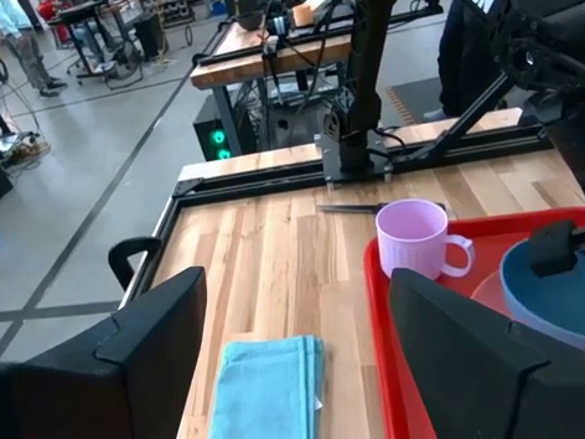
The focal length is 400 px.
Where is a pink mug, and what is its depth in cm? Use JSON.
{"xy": [412, 221], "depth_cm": 55.6}
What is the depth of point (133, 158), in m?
3.355
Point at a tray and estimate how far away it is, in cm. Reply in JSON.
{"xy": [497, 232], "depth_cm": 58.4}
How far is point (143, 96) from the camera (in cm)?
472.3
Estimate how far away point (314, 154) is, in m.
0.905
